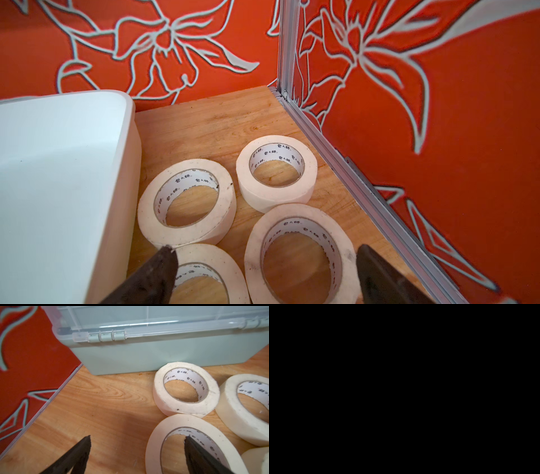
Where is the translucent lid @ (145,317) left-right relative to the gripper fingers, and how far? 15 mm right
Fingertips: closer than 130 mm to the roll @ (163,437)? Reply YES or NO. YES
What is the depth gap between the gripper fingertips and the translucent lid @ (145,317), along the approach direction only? 104 mm
